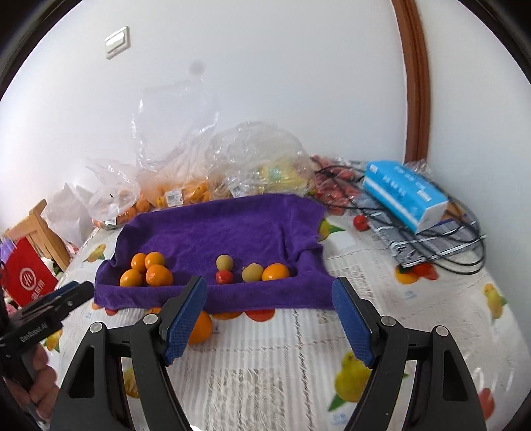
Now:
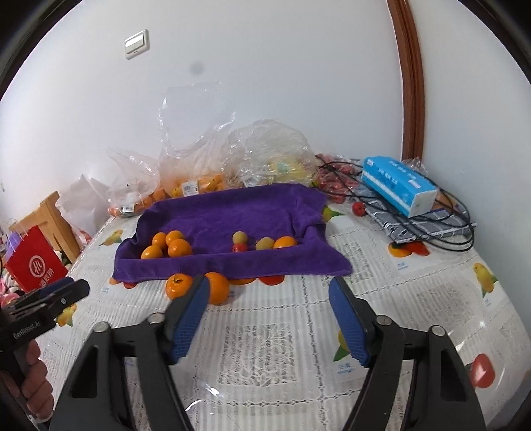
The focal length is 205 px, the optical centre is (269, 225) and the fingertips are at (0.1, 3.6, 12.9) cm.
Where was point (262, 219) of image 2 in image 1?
[251, 236]
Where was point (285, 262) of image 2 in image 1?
[275, 296]
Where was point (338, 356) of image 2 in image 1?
[333, 405]
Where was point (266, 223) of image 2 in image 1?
[256, 240]
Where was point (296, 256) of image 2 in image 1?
[288, 290]
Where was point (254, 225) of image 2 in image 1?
[242, 244]
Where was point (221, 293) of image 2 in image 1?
[204, 329]
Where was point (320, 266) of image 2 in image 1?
[316, 300]
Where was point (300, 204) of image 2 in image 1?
[294, 219]
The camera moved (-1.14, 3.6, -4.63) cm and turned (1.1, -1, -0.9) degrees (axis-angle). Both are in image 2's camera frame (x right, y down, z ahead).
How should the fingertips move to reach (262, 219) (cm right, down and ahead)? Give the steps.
Same point in image 1: (251, 236)
Lens distortion: small
Without the rotation = (251, 236) rotated by (-1.1, 1, 0.9) degrees = (254, 240)
Shift in y = 240 - 219 = 21 px
Pixels from centre = 240 - 225 = 15 px
Depth = (focal length * move down - pixels from centre * move ahead) / shift = (205 * 3.6 - 15 * (-4.63)) / 21 = (738 - (-69.45)) / 21 = 807.45 / 21 = 38.5 cm
Right of the camera = (x - centre x) * depth / focal length = (262 - 269) * 38.5 / 205 = -1.3 cm
Down from the camera = (y - centre y) * depth / focal length = (219 - 225) * 38.5 / 205 = -1.1 cm
Offset = (right, down, depth) - fingertips = (-1.3, -1.1, 38.5) - (0.1, 3.6, 12.9) = (-1.4, -4.7, 25.6) cm
Between the fingers? no
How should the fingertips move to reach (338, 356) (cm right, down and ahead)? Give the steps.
Same point in image 1: (333, 405)
Lens distortion: too large to triangulate
Estimated depth: about 16.7 cm
Right of the camera: about 7.0 cm
Down from the camera: about 13.2 cm
Offset = (right, down, depth) - fingertips = (7.0, 13.2, 16.7) - (0.1, 3.6, 12.9) = (6.9, 9.6, 3.8) cm
Between the fingers? no
